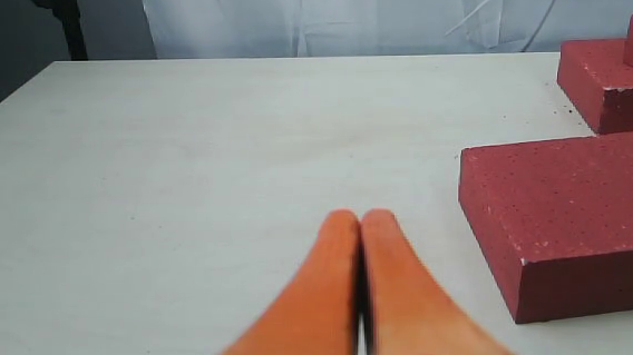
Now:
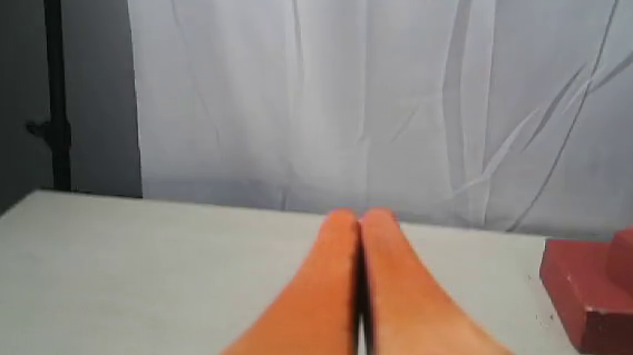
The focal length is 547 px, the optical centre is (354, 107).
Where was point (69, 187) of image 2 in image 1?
[85, 54]
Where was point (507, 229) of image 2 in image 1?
[522, 48]
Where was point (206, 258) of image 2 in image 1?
[226, 98]
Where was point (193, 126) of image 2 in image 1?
out of view
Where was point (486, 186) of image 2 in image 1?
[498, 5]
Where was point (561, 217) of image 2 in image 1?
[577, 28]
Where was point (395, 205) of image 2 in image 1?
[407, 38]
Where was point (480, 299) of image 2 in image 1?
[498, 103]
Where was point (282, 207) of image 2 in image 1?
[294, 54]
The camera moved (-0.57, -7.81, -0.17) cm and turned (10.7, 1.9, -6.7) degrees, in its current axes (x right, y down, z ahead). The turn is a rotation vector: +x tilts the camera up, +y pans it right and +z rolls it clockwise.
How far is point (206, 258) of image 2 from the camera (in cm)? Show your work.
Match in image 1: (226, 98)
Lens distortion: small
With the camera's turn undone = (226, 98) rotated by (-10.7, -1.9, 6.7) degrees = (201, 185)
Parallax in y = 185 - 258 = -73 px
Pixels from centre = 185 - 107 = 78 px
Depth = (focal length · move down - pixels from centre · move ahead) / parallax = (547 · (-7.81) - 78 · (-0.17)) / (-73) = (-4272.07 - (-13.26)) / (-73) = -4258.81 / (-73) = 58.3 cm
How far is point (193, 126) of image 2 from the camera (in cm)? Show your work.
Match in image 1: out of view, so can't triangulate
Depth ≈ 71.7 cm
